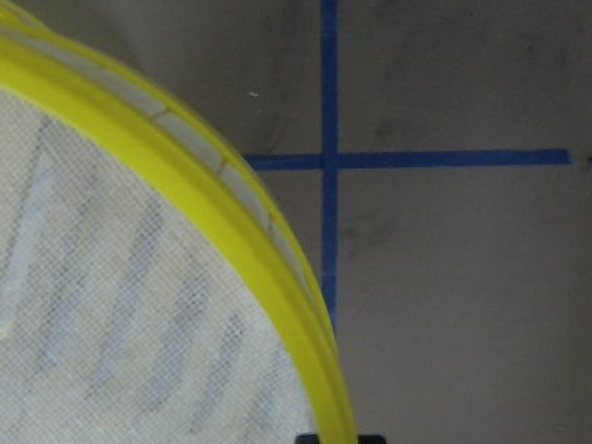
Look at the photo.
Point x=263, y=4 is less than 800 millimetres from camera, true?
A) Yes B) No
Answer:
A
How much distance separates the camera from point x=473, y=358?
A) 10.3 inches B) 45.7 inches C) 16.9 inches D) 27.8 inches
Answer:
C
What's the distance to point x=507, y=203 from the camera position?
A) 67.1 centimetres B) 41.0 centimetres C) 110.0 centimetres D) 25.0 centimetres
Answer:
B
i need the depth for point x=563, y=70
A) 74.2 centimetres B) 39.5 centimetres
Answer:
B
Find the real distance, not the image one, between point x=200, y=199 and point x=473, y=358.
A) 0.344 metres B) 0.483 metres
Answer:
A
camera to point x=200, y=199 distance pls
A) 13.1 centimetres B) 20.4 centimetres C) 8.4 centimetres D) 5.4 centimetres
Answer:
A
